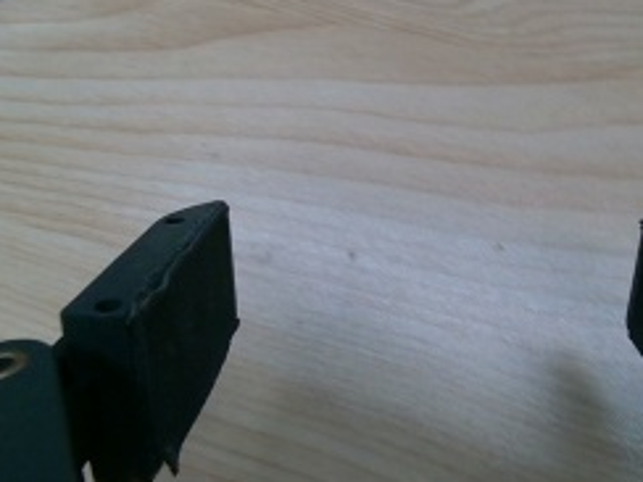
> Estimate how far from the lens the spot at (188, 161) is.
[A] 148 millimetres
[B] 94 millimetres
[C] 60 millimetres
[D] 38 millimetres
A
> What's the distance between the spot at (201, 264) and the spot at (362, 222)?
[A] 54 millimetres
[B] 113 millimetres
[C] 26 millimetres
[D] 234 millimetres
A
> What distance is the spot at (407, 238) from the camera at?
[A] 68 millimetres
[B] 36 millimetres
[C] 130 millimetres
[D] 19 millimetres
C
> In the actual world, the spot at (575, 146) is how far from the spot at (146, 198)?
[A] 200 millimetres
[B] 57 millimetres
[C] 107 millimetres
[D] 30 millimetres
C
